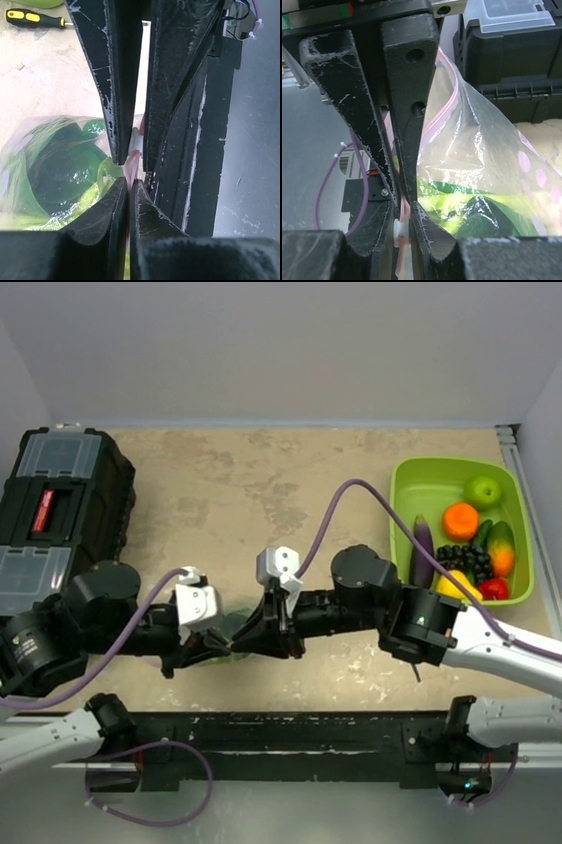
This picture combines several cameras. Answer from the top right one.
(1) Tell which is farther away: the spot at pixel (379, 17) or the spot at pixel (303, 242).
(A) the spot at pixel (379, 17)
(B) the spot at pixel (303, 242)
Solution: A
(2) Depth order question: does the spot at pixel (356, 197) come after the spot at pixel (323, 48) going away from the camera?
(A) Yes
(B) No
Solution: A
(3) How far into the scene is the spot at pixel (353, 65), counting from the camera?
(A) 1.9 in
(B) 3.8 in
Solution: B
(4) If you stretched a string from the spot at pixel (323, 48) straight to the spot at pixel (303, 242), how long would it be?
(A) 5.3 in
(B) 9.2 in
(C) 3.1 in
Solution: C
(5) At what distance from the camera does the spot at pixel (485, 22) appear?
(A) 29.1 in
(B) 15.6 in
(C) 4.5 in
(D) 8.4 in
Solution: B
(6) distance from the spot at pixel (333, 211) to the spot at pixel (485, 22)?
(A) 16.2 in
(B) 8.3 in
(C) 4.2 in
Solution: A
